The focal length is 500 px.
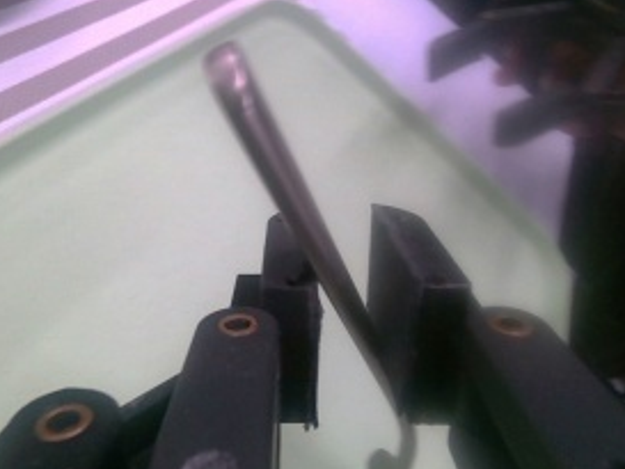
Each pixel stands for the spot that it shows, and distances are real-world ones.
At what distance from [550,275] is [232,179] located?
0.748 feet

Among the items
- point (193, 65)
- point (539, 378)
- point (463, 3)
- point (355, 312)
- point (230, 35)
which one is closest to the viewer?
point (539, 378)

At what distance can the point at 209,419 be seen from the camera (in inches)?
2.16

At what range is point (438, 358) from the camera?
8.2 cm

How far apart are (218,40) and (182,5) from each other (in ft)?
0.110

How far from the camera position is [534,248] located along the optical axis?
0.342m

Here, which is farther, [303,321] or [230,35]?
[230,35]

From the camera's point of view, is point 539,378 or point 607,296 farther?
point 607,296

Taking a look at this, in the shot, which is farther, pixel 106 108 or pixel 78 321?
pixel 106 108

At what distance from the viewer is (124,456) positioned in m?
0.060

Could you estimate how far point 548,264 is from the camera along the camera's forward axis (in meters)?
0.338

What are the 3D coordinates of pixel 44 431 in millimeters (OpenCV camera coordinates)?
(-31, 23, 55)

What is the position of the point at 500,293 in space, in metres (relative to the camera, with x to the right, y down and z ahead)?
(0.111, 0.036, 0.300)

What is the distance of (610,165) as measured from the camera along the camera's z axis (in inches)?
17.45

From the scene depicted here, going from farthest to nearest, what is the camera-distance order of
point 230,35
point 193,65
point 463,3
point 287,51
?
1. point 463,3
2. point 287,51
3. point 230,35
4. point 193,65

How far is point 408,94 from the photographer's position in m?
0.362

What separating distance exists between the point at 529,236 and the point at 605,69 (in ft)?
0.406

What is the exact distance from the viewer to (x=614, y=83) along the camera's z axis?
0.248 m

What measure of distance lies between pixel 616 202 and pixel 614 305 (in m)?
0.093

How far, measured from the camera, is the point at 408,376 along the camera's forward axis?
84 millimetres

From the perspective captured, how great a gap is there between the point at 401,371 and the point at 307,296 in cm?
2.1

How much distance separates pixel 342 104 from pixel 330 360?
0.167 m

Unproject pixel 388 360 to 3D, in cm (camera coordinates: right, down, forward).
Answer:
(1.4, 2.4, 9.3)
